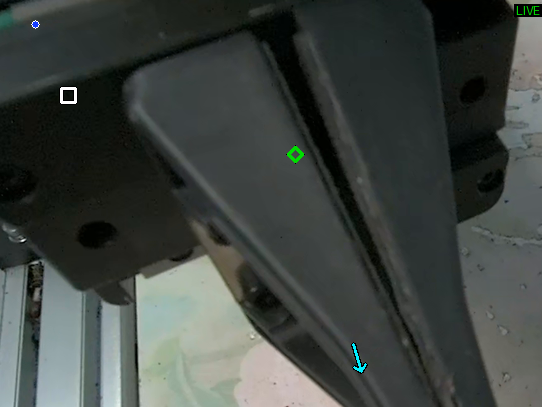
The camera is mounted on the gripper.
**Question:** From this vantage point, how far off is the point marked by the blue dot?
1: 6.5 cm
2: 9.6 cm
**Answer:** 2

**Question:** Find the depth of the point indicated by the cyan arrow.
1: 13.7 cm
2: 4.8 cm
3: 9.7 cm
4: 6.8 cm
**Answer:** 4

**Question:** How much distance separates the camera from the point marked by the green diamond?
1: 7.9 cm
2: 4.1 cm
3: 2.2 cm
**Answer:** 1

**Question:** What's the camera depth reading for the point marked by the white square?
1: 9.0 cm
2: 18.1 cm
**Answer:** 1

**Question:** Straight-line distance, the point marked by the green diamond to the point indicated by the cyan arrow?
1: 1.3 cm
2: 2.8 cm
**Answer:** 2

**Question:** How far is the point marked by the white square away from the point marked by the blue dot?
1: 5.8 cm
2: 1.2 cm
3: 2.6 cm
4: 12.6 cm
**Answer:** 2

